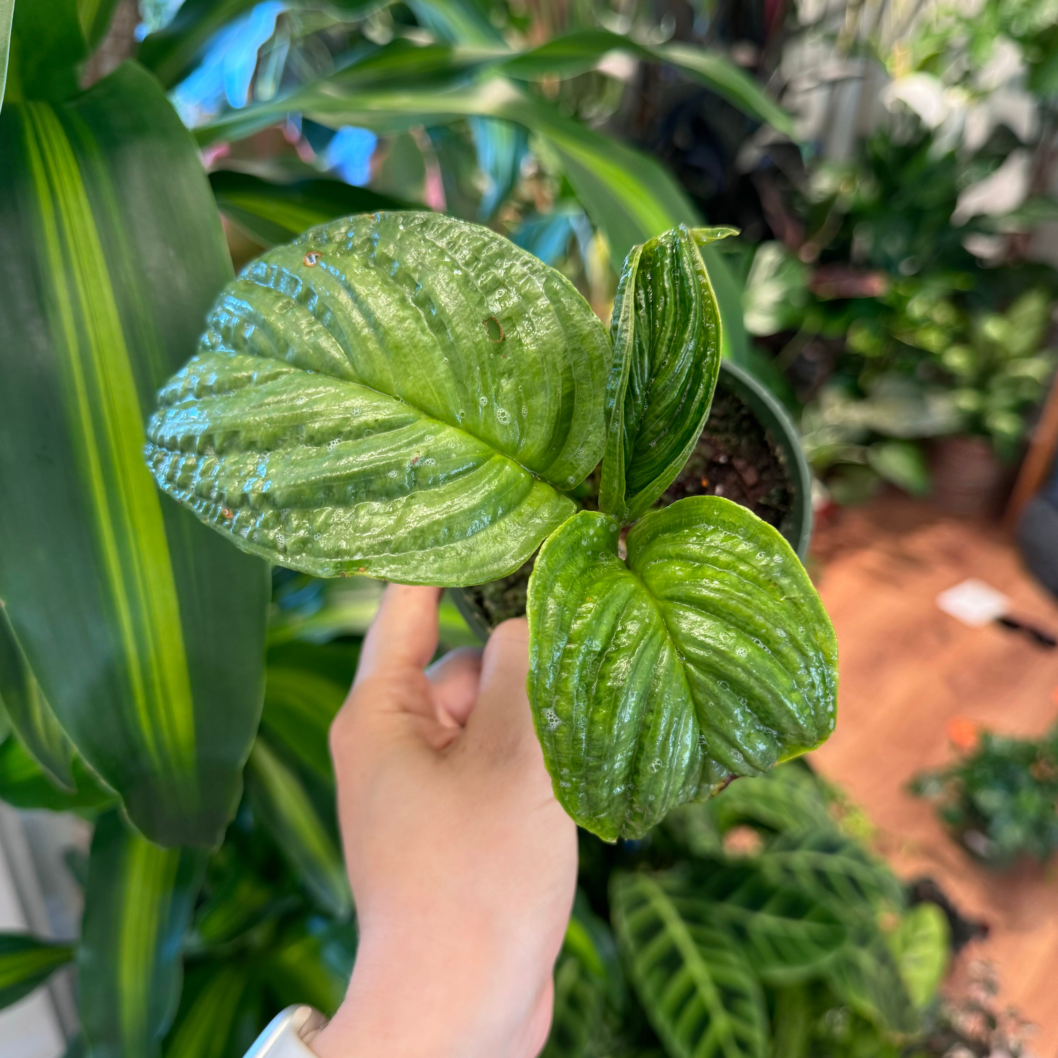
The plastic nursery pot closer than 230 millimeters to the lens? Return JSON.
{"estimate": false}
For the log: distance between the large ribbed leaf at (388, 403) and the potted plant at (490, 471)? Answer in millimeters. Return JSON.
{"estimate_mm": 28}
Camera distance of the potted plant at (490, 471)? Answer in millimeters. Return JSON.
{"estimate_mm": 257}
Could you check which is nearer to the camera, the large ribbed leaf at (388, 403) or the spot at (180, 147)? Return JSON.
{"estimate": "large ribbed leaf at (388, 403)"}
